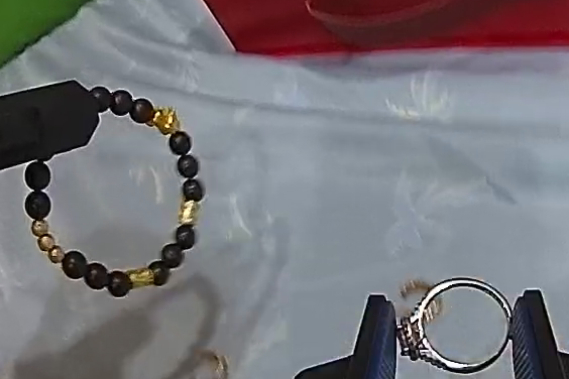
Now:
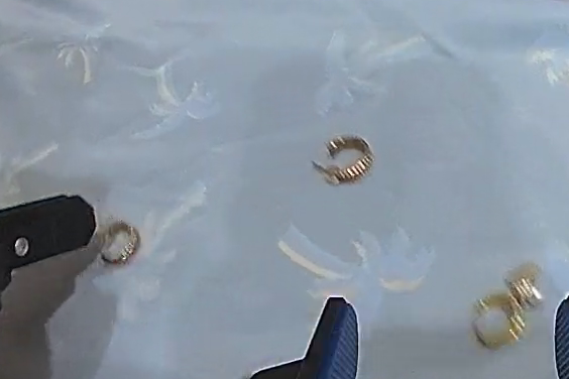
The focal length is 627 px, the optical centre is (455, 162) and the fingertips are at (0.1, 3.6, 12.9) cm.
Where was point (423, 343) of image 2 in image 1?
out of view
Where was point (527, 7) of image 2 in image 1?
out of view
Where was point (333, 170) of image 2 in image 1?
[405, 312]
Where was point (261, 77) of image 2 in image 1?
[334, 213]
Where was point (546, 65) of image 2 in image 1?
out of view
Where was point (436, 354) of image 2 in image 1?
out of view
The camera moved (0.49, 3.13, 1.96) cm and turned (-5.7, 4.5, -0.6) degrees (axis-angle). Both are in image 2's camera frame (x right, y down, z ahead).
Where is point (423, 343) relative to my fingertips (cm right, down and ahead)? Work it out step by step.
In image 1: out of view, so can't triangulate
Estimated depth ≈ 17.4 cm
Right of the camera ≈ -0.9 cm
Down from the camera ≈ 5.2 cm
Offset = (right, down, depth) - fingertips = (-0.9, 5.2, 17.4) - (0.1, 3.6, 12.9) = (-1.0, 1.6, 4.5) cm
Between the fingers? no
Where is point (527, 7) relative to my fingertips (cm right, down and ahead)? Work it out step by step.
In image 1: out of view, so can't triangulate
Estimated depth ≈ 24.8 cm
Right of the camera ≈ 2.9 cm
Down from the camera ≈ -6.3 cm
Offset = (right, down, depth) - fingertips = (2.9, -6.3, 24.8) - (0.1, 3.6, 12.9) = (2.8, -9.9, 11.9) cm
Between the fingers? no
